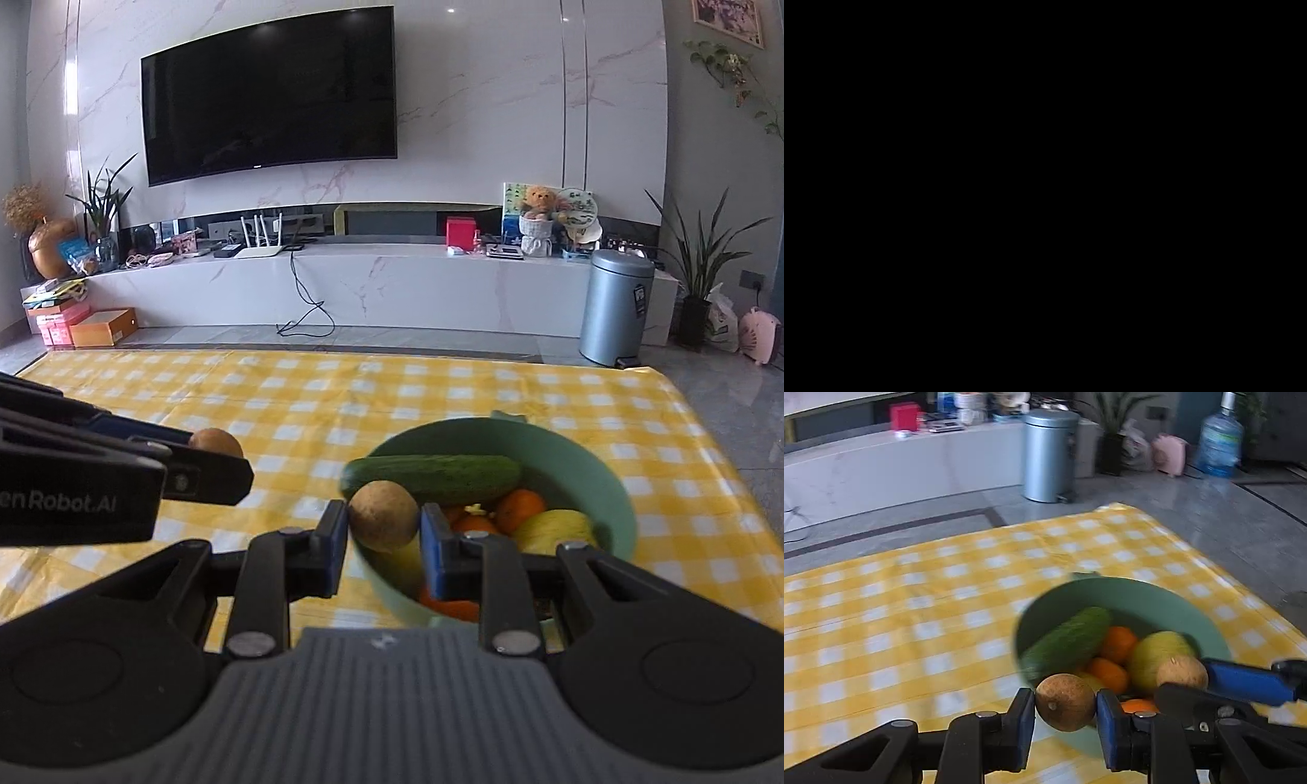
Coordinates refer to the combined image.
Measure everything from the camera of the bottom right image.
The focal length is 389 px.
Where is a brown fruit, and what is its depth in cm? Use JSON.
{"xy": [1066, 701], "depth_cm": 15.0}
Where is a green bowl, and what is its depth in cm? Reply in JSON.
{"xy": [1192, 617], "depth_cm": 38.5}
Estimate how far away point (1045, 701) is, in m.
0.15
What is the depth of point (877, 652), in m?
0.40
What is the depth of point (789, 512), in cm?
134.6
